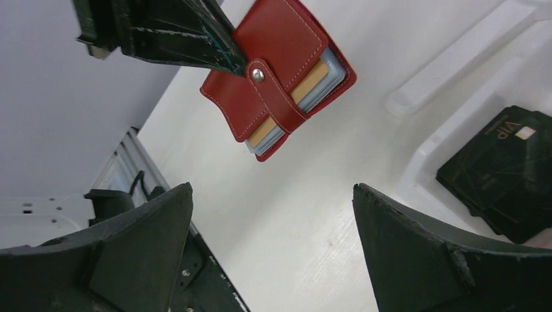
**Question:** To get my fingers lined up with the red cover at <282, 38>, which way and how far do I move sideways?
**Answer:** right by 0.7 cm

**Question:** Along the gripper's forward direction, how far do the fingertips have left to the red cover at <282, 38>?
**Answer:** 8.9 cm

